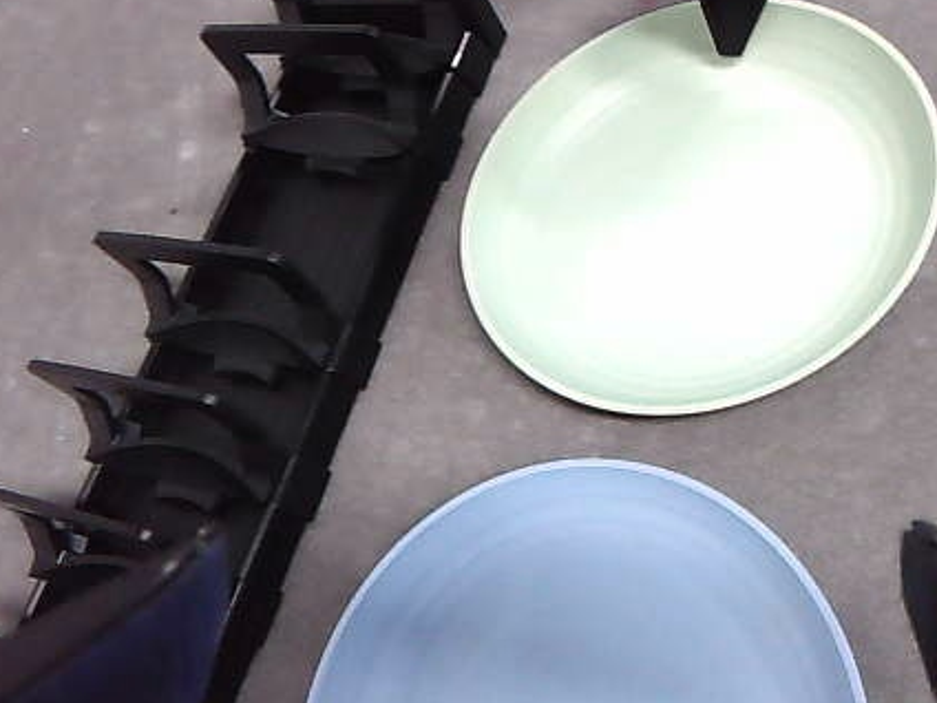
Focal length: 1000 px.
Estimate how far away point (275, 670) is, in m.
0.103
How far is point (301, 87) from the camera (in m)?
0.517
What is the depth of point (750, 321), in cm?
40.0
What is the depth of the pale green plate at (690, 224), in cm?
40.8
